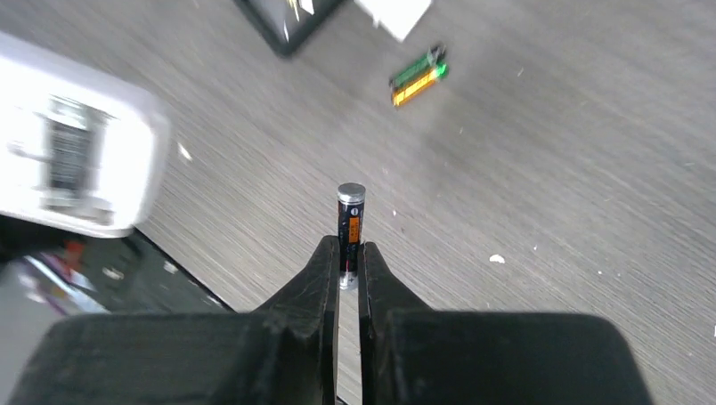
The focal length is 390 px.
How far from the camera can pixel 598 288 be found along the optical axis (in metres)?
0.267

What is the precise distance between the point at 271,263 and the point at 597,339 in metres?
0.327

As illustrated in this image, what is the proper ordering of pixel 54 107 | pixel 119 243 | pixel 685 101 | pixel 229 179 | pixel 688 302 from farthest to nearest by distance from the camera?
pixel 119 243
pixel 229 179
pixel 688 302
pixel 685 101
pixel 54 107

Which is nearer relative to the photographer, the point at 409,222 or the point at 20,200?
the point at 20,200

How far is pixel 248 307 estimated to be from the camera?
0.360 metres

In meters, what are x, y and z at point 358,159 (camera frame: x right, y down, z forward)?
(0.000, -0.033, 0.300)

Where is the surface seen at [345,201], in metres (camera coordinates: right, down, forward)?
(-0.004, 0.000, 0.130)

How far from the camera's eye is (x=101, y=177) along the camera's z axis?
4.28 inches

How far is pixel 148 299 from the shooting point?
0.392 meters

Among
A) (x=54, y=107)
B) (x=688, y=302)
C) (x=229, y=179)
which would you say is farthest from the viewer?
(x=229, y=179)

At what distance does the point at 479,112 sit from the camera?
0.878 feet

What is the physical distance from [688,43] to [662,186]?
0.283 feet

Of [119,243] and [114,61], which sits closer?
[114,61]

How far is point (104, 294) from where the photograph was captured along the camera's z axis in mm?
403

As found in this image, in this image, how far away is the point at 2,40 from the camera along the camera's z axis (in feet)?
0.306

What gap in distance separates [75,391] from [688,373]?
355 millimetres

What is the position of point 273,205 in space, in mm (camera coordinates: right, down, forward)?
(-72, 2, 329)

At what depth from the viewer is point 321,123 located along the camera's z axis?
303mm

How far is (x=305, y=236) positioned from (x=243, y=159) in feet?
0.276

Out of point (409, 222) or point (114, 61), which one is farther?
point (114, 61)

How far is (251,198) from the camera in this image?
335mm

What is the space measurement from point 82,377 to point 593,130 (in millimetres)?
287

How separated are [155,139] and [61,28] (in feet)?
1.199
